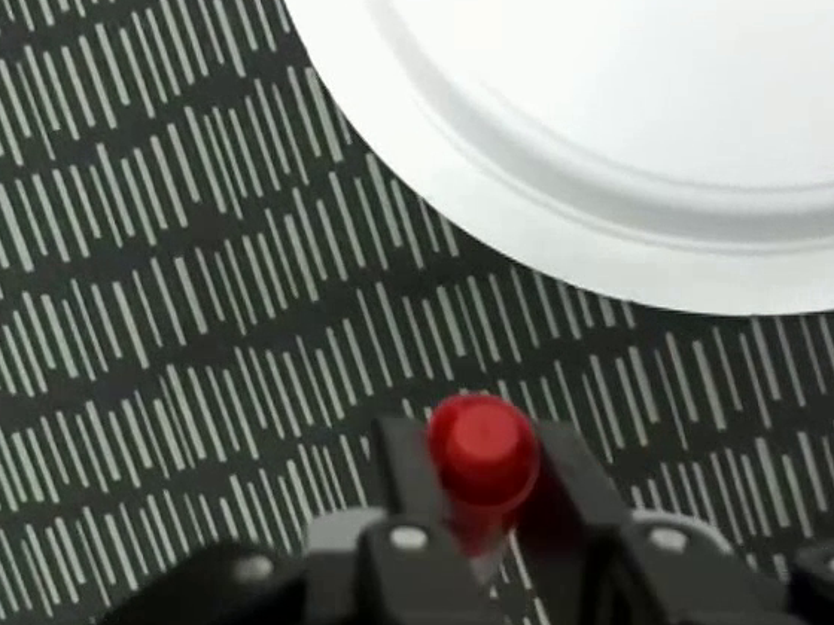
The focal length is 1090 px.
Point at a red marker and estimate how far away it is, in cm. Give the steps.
Pixel: (484, 450)
Edges: (468, 394), (508, 530)
Span in the image = √((508 - 468)² + (530 - 394)²) = 142 px
Real span ≈ 2.1 cm
Depth = focal length · real span / span in the image = 1090 · 2.1 / 142 = 16.1 cm
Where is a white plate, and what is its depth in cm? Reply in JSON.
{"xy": [763, 70], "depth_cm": 27.9}
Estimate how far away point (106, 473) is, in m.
0.341
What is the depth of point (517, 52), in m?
0.290
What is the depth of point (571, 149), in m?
0.292
